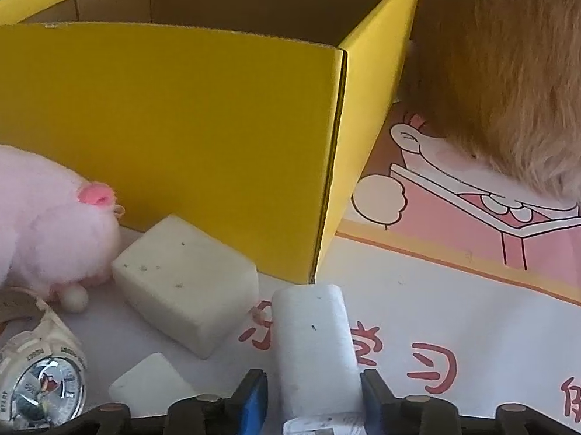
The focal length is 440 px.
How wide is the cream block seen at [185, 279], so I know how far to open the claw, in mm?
about 60mm
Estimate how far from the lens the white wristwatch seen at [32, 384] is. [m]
about 0.129m
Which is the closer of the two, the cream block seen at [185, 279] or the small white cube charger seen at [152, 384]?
the small white cube charger
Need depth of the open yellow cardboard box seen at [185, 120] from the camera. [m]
about 0.150m
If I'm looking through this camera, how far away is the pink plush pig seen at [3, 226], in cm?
about 14.2cm
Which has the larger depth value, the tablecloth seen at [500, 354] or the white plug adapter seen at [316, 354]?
the tablecloth
